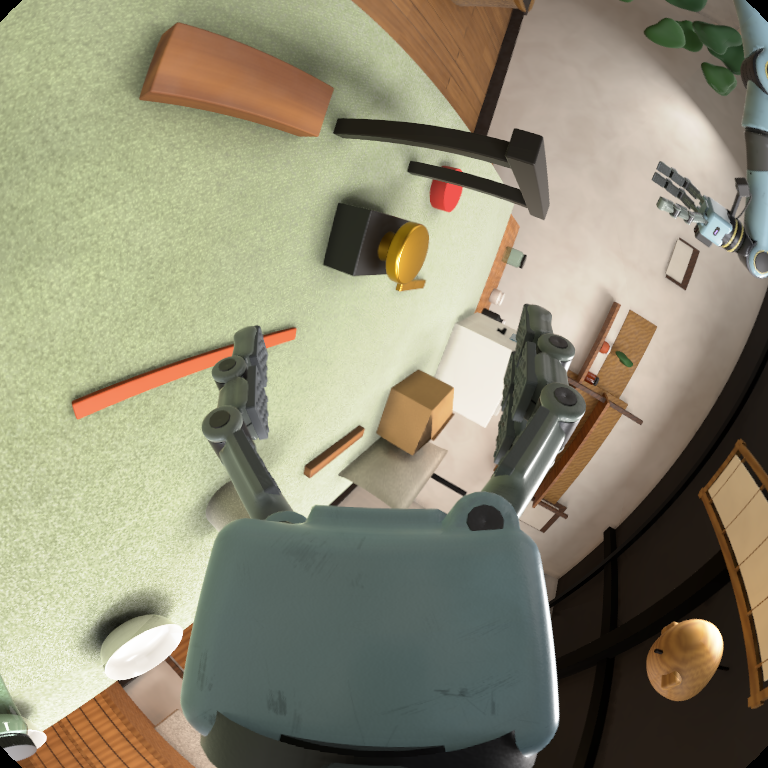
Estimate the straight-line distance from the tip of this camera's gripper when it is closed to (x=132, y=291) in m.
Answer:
0.230

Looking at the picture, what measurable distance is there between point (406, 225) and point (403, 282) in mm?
80

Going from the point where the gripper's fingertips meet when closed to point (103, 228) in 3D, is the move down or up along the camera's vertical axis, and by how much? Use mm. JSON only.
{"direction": "up", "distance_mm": 97}

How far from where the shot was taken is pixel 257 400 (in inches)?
4.22

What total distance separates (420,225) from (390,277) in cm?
8.2

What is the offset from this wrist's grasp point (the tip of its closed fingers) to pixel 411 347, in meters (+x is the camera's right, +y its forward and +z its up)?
(0.078, 0.769, 0.085)

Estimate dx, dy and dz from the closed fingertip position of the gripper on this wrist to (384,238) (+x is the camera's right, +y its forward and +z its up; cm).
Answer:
(-0.1, 25.8, 17.8)

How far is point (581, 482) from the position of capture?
285.5 cm

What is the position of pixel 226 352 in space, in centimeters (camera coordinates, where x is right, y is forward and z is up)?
(-17.8, 32.8, 3.6)

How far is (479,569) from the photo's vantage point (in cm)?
4.7

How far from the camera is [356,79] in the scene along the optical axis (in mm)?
257

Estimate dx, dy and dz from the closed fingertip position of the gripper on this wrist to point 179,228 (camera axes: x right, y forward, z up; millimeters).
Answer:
(-179, 69, 115)

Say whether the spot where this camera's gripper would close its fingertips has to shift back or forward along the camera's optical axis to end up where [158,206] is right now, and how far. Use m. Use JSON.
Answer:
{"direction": "forward", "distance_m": 0.040}

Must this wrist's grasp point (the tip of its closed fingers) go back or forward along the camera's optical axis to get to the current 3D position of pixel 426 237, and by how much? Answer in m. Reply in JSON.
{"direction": "forward", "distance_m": 0.268}

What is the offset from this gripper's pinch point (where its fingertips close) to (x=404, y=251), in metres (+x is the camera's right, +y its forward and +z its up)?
(0.024, 0.235, 0.148)

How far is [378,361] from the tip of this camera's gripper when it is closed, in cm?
60.7

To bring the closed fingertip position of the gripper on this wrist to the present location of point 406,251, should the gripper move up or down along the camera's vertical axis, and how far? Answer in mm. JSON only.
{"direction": "up", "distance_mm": 150}

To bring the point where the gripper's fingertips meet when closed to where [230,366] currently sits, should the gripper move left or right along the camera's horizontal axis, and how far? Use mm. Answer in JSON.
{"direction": "left", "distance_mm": 62}

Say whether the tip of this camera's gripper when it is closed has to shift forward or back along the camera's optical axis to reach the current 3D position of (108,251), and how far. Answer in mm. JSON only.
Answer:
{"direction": "forward", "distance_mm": 21}

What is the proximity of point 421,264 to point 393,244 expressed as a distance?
0.269 ft
